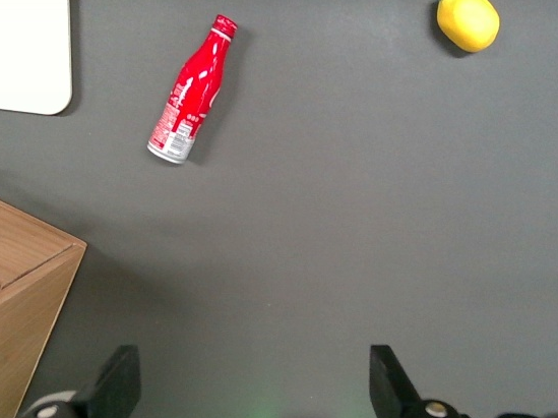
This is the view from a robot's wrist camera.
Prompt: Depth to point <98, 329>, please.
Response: 60.8 centimetres

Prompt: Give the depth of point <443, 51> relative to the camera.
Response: 50.7 centimetres

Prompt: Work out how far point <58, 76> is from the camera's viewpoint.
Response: 51.2 centimetres

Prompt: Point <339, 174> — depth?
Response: 54.6 centimetres

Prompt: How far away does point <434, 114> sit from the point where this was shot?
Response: 52.6 centimetres

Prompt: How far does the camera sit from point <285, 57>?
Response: 51.0 centimetres

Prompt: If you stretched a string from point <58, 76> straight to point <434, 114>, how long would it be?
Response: 50.0 centimetres

